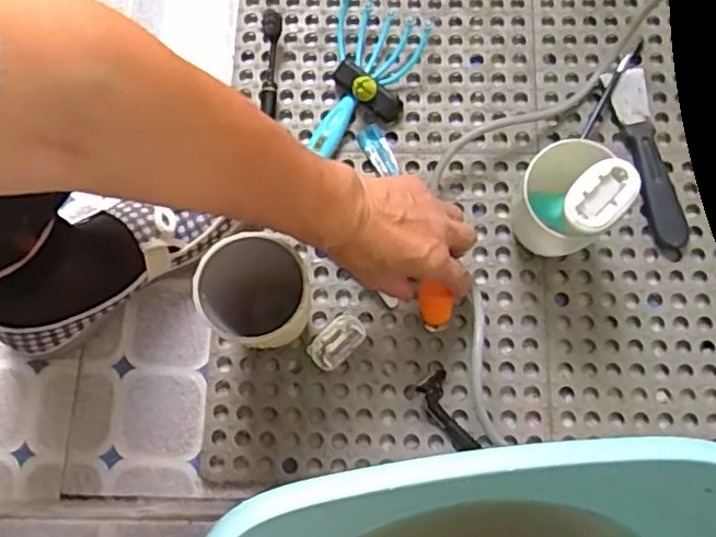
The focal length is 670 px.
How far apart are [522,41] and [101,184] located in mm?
475

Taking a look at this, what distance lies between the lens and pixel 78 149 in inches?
10.54

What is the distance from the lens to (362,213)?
0.453 meters

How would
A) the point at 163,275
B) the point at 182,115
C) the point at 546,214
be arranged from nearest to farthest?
the point at 182,115 < the point at 546,214 < the point at 163,275

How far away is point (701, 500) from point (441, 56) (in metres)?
0.442

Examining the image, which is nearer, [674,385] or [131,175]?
[131,175]

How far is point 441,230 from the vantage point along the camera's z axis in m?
0.484

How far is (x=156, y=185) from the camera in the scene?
31.1 centimetres

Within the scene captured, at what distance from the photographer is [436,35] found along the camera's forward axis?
642 mm

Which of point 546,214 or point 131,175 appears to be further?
point 546,214

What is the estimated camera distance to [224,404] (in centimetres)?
56.2

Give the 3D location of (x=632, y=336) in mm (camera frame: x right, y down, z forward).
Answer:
(233, 58, 566)

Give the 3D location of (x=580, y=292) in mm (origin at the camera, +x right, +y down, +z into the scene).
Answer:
(193, 20, 576)

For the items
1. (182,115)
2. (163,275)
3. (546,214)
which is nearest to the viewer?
(182,115)

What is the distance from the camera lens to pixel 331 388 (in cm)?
56.3

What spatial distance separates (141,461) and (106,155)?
1.171 feet

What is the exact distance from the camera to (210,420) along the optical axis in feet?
1.838

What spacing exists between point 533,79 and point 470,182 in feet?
0.397

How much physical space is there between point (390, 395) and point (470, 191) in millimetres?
196

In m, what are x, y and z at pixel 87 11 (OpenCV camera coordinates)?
(-0.100, -0.095, 0.246)

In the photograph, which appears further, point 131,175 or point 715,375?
point 715,375

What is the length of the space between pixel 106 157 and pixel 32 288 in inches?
10.13

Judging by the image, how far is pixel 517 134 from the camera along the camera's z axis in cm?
61.3
